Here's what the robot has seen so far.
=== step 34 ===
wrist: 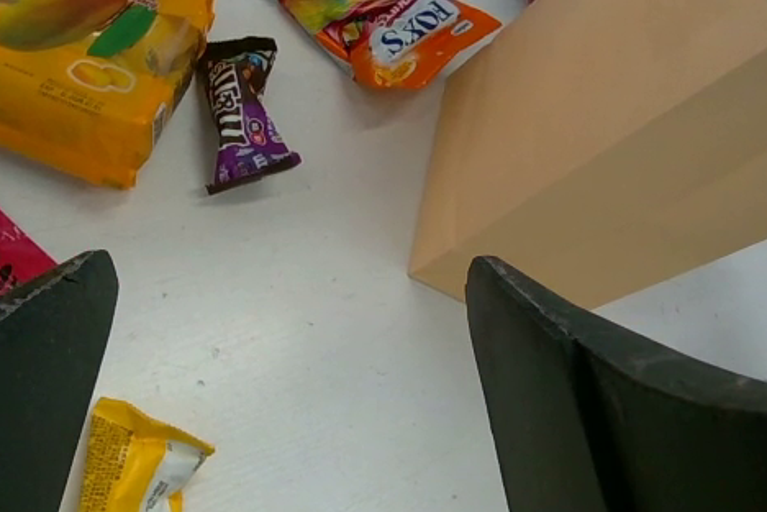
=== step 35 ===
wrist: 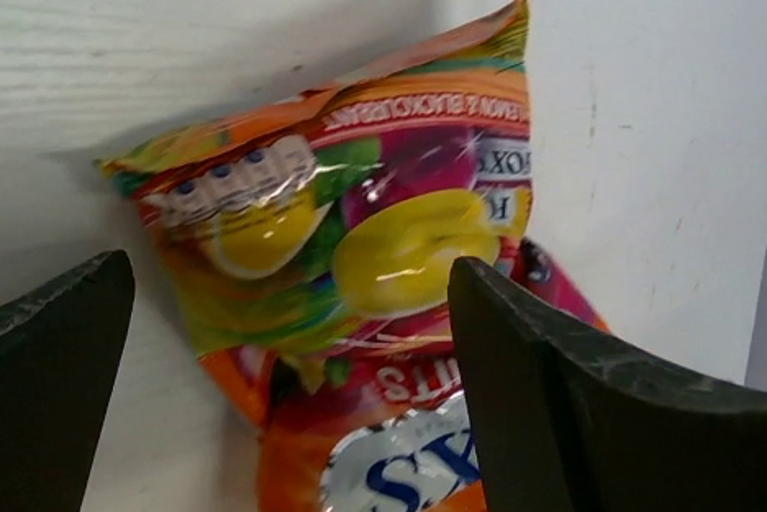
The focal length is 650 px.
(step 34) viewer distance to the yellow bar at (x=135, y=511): 30.6 cm.
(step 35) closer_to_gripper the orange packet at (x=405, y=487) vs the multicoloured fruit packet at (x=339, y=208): The multicoloured fruit packet.
